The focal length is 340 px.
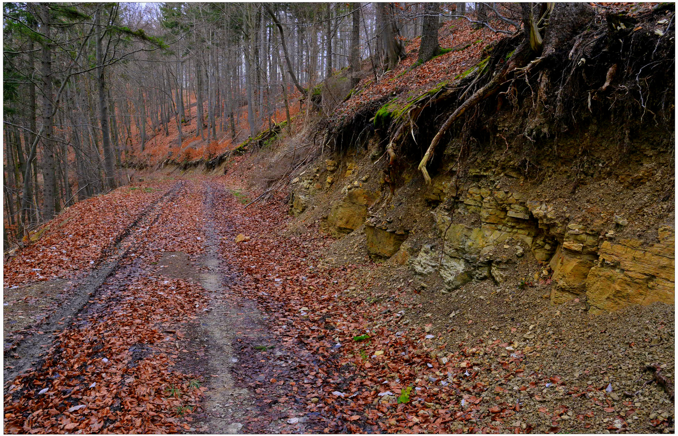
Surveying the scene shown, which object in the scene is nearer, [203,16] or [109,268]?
[109,268]

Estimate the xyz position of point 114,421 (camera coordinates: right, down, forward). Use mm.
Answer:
(-2410, 2187, 3688)

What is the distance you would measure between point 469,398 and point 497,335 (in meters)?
1.16

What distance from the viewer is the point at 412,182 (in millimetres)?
8055

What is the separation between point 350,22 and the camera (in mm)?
27625

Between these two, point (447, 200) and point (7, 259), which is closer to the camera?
point (447, 200)

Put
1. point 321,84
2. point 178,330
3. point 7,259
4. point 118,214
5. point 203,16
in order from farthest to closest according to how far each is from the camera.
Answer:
point 203,16 > point 321,84 > point 118,214 > point 7,259 > point 178,330

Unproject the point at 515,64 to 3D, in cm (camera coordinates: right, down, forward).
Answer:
(306, -267, 595)

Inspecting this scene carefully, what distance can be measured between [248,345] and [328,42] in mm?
21871

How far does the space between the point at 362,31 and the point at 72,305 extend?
113ft

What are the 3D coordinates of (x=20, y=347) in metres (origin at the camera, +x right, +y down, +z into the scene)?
(-4.53, 1.85, 4.88)

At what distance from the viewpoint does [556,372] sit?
3885 millimetres

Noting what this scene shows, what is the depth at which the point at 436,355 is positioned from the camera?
4922mm

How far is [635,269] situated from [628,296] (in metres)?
0.32

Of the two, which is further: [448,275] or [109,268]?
[109,268]

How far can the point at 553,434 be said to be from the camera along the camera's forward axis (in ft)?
10.6

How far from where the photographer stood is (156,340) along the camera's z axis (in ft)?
17.5

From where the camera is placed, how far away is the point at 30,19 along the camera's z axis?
12820mm

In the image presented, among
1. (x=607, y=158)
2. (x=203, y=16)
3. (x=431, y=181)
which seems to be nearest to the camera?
(x=607, y=158)

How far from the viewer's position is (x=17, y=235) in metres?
15.0

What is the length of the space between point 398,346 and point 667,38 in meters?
5.36

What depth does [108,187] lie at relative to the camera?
20.8 metres

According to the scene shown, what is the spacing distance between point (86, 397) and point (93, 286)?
407 cm
